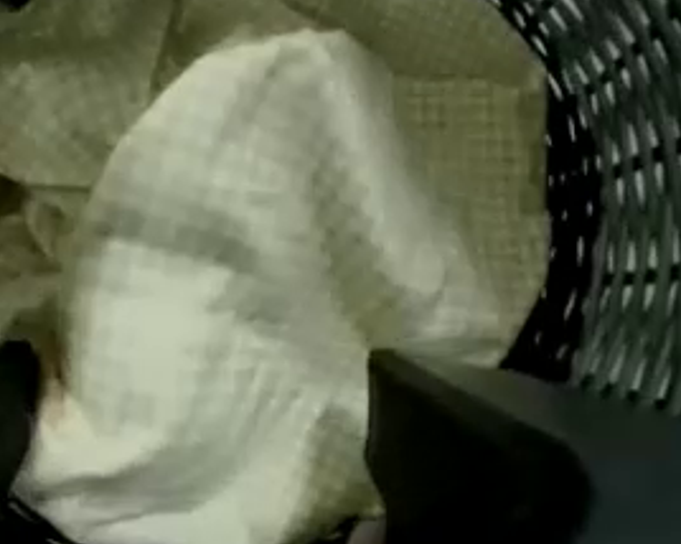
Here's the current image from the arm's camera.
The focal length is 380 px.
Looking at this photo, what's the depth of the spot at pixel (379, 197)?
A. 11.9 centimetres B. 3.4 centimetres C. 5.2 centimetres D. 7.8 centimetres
A.
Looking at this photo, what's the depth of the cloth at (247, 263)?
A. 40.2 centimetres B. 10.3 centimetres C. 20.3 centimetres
B.
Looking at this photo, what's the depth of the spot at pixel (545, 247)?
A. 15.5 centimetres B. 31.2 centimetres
A.
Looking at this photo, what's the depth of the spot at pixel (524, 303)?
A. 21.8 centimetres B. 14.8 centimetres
B.
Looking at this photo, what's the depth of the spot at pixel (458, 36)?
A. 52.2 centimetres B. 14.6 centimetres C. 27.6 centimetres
B.
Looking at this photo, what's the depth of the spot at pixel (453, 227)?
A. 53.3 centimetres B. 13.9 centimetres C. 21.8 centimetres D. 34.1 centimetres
B.
